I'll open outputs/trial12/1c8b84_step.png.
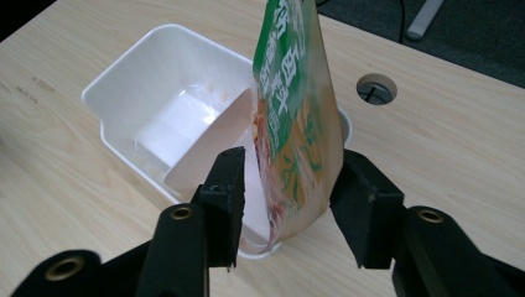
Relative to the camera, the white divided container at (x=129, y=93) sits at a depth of 29.7 centimetres.
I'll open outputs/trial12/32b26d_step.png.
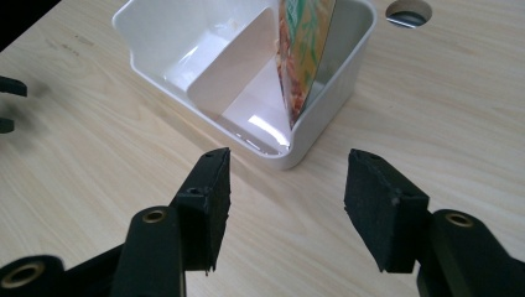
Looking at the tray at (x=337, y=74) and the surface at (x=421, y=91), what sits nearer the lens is the tray at (x=337, y=74).
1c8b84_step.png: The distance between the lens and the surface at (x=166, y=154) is 32.3 centimetres.
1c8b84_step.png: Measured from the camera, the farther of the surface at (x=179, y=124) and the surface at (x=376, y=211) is the surface at (x=179, y=124).
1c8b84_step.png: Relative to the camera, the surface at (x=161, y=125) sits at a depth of 34.0 centimetres.
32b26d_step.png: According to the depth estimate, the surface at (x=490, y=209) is 21.4 centimetres from the camera.
